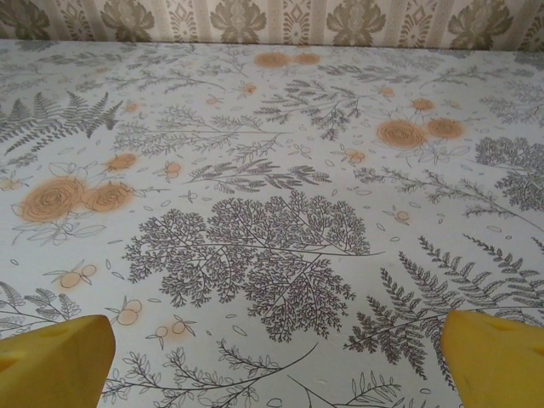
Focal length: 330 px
Estimate depth: the point at 405,171. (in inches) Answer: 10.1in
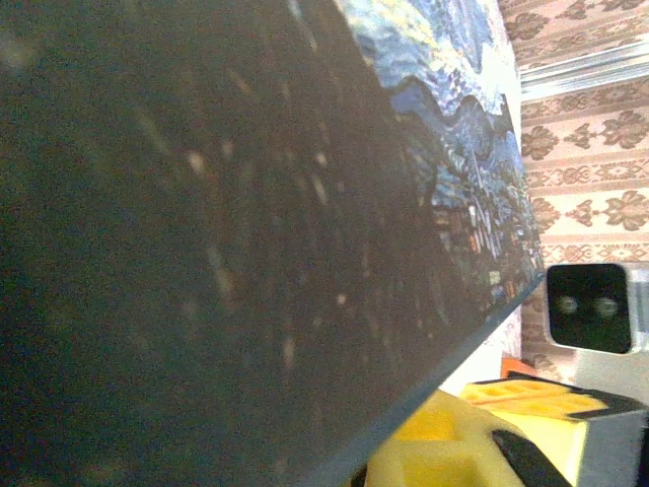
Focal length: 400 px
Estimate depth: the point at 431,425. (in inches) Answer: 2.8in
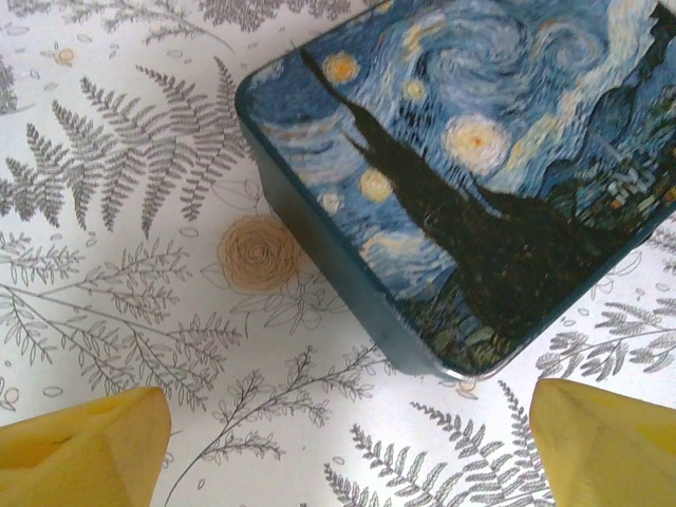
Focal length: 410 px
Estimate depth: the point at 298,25. (in inches) Answer: 9.7in
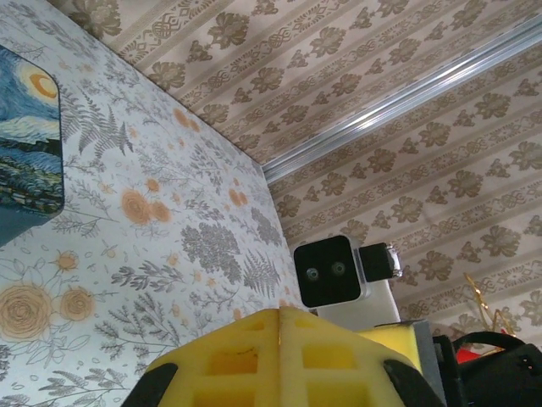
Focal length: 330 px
Estimate depth: the point at 471,112. (in inches) Answer: 29.9in
